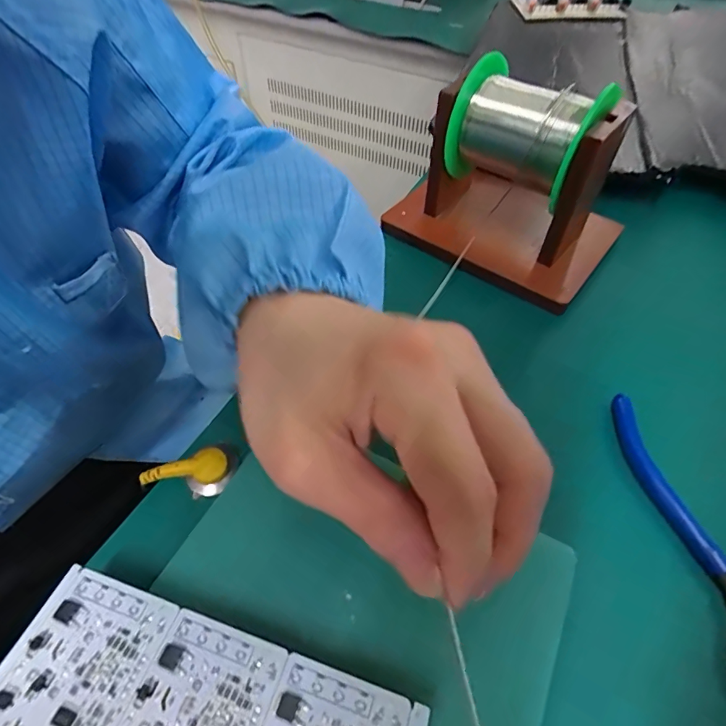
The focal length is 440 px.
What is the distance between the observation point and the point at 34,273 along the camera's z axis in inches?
9.09

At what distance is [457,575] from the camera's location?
125 millimetres

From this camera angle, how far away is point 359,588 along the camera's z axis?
173 mm

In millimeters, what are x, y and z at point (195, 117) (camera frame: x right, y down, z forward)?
(-102, -150, 271)

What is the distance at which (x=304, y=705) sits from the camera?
140 millimetres

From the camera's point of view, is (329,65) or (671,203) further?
(329,65)

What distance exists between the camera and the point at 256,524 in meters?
0.189

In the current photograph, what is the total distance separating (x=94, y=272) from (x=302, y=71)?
0.803 m

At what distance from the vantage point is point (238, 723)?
0.450ft

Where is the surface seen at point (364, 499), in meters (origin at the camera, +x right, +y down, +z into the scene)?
(0.000, 0.043, 0.139)

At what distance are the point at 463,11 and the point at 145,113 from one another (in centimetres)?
66.0

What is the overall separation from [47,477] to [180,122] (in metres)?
0.233

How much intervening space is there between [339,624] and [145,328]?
0.249 m

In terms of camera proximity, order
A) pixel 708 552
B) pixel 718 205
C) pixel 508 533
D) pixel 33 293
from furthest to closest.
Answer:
pixel 718 205 → pixel 33 293 → pixel 708 552 → pixel 508 533

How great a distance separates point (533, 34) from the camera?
0.587 m

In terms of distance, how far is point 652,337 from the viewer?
442 mm

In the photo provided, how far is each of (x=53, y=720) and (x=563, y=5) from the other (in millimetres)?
847

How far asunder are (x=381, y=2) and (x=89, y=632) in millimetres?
1005

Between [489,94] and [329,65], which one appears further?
[329,65]

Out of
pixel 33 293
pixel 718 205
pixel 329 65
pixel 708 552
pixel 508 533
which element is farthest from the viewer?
pixel 329 65

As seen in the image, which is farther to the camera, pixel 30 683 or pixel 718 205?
pixel 718 205

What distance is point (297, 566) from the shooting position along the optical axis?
18.0 centimetres

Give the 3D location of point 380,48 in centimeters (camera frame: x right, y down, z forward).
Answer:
(2.9, -53.4, 75.5)
